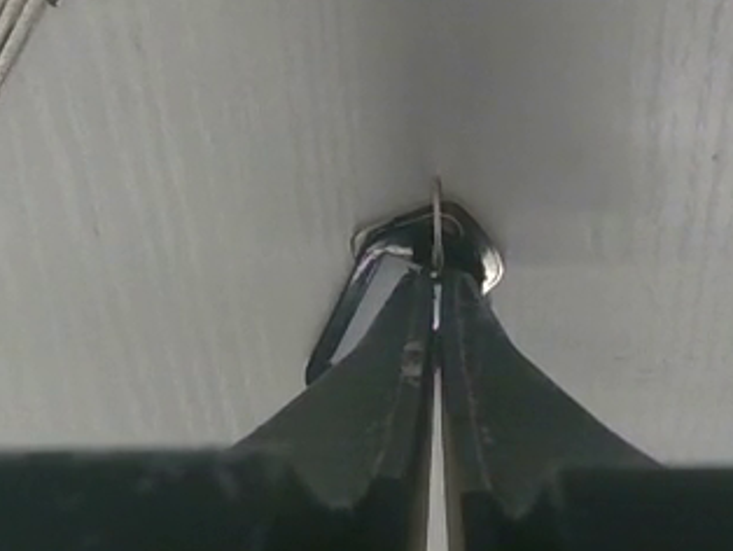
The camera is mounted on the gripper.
Of point 482,54 and point 351,227, the one nearer the lens is point 482,54.
From where the picture was taken, point 715,344 is about 15.9 centimeters away.
distance from point 715,344 to point 113,400 is roughly 11.6 centimeters
The distance from the camera to point 727,143 is 13.7 centimeters.
The estimated distance from point 482,54 to point 122,131 is 6.2 centimeters.
The depth of point 122,131 is 15.4 centimeters.
